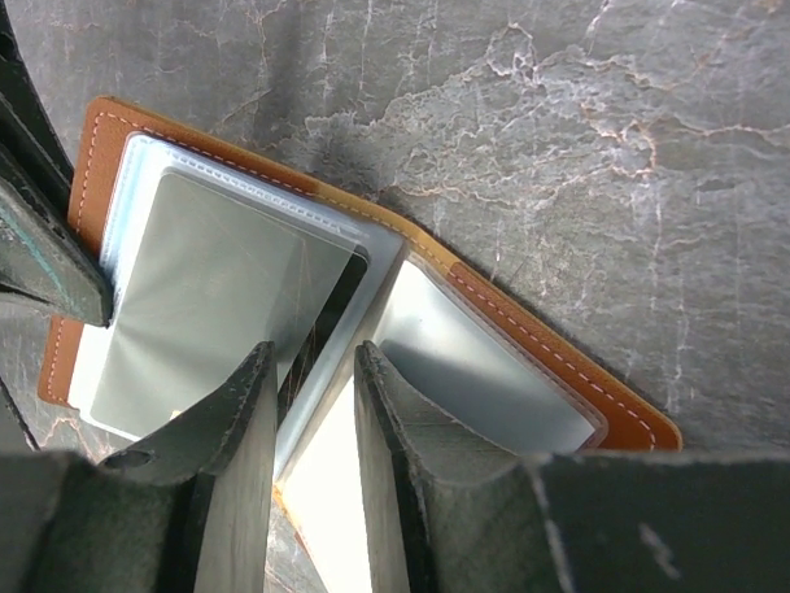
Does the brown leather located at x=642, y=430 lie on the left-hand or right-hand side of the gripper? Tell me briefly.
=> Easy: right.
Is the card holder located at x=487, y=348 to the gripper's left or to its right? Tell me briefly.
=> Looks like right.
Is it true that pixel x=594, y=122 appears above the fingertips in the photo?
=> Yes.
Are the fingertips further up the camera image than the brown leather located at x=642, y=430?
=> Yes.
